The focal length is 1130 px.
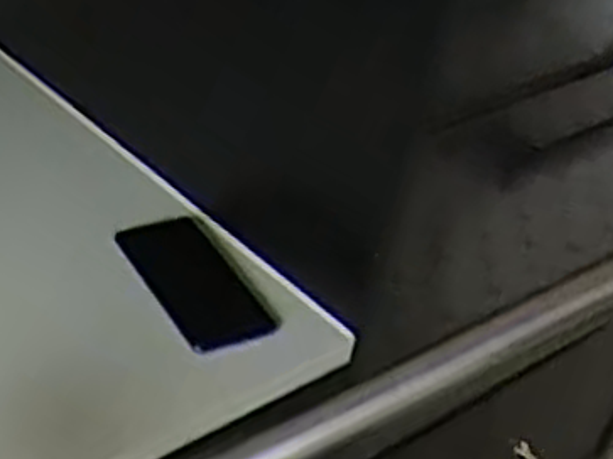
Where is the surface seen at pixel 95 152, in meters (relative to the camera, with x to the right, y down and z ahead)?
(-0.194, -0.071, 1.026)

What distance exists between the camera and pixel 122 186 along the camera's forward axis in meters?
1.021

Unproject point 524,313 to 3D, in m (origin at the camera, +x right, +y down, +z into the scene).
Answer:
(0.069, 0.027, 0.366)

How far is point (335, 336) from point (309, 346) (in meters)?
0.021

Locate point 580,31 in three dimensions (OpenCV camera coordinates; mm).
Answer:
(242, -176, 1040)

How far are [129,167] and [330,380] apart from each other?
282mm

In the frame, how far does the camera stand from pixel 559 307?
366mm

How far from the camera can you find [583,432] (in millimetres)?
1764

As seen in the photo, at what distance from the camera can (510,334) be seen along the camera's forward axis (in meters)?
0.368

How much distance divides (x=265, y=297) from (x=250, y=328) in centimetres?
3.4

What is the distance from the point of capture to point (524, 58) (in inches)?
41.69

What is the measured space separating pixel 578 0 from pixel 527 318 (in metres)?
0.647

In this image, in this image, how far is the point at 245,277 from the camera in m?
0.919

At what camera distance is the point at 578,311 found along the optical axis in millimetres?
370

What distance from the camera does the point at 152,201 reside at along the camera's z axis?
39.83 inches

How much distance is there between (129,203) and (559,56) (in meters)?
0.421

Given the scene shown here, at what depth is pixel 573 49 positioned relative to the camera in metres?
1.077

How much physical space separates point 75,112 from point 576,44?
467mm
